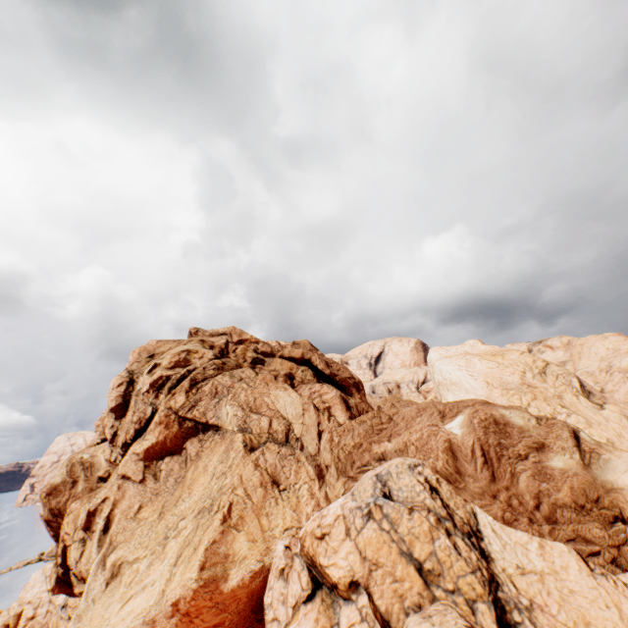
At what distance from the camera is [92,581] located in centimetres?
2044

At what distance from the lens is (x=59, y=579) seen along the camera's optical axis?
86.1ft

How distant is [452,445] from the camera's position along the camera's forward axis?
22.0 metres

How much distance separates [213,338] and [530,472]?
32950 millimetres

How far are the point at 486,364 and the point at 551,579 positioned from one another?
1937 centimetres

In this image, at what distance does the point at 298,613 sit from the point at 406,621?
19.3 ft

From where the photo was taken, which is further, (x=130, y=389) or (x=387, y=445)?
(x=130, y=389)

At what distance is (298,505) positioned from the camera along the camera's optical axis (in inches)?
942

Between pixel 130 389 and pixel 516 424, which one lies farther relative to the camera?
pixel 130 389

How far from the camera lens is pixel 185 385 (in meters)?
29.6

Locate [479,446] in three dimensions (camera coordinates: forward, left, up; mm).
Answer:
(21359, -11247, -9044)

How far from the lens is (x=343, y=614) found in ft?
54.5

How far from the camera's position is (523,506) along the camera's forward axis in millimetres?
19578

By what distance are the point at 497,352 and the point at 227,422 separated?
2932 centimetres

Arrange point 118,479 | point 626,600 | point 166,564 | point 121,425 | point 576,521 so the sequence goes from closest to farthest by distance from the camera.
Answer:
1. point 626,600
2. point 576,521
3. point 166,564
4. point 118,479
5. point 121,425

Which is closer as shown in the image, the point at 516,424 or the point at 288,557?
the point at 288,557

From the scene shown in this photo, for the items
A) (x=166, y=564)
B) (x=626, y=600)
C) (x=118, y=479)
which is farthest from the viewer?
(x=118, y=479)

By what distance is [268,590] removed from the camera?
19.9 m

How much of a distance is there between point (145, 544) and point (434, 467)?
2058cm

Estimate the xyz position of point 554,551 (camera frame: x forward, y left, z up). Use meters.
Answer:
(18.36, -14.09, -13.91)

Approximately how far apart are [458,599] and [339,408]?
64.6 feet

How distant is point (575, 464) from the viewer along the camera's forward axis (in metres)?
20.5

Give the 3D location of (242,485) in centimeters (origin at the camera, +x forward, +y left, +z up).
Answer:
(2361, 535, -1287)
